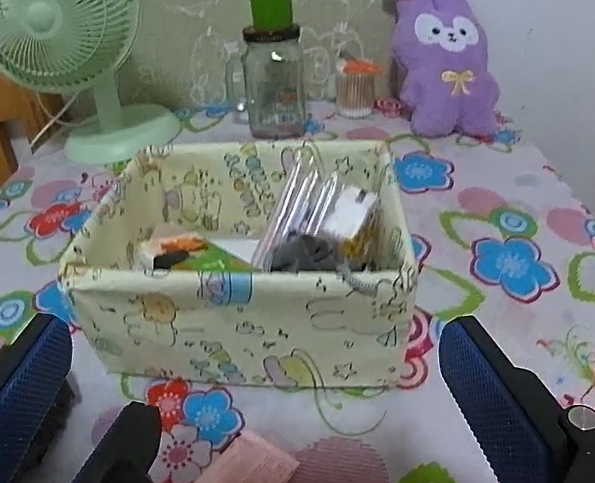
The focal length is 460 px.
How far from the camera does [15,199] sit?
0.49m

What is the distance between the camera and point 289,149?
0.34m

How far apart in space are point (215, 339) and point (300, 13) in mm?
531

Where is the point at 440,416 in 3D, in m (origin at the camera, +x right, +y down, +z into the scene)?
(0.089, 0.108, 0.258)

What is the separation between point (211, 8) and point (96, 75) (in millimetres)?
229

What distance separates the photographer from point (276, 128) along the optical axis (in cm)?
56.5

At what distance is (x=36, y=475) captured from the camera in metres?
0.22

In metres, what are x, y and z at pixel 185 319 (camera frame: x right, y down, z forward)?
(-0.060, 0.043, 0.241)

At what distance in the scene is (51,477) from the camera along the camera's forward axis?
222 millimetres

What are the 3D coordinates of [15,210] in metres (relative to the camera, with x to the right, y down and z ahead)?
(-0.332, -0.029, 0.467)

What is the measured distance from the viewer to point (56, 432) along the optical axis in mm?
249

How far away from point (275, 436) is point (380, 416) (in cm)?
6.4

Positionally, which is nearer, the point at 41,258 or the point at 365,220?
the point at 365,220

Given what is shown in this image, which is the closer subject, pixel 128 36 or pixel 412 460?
pixel 412 460

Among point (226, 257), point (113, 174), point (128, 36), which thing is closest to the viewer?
point (226, 257)

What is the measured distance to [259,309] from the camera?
0.771ft

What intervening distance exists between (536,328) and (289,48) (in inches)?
16.11

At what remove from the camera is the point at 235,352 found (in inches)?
10.14

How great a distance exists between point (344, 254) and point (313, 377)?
0.08 m

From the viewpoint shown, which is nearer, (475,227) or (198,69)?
(475,227)

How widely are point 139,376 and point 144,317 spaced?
0.07 m

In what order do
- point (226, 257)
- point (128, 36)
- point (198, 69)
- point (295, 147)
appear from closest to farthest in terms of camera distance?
point (226, 257) < point (295, 147) < point (128, 36) < point (198, 69)

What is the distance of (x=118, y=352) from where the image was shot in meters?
0.26
